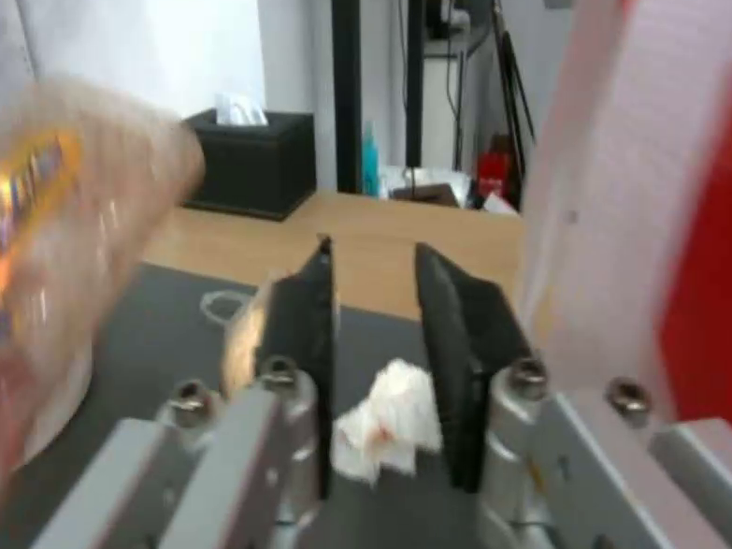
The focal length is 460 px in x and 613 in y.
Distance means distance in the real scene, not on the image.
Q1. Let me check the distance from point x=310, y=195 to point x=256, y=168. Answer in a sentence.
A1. Point x=310, y=195 and point x=256, y=168 are 11.2 cm apart.

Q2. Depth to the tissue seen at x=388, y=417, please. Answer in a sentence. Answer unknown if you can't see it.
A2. The depth of the tissue seen at x=388, y=417 is 33.2 cm.

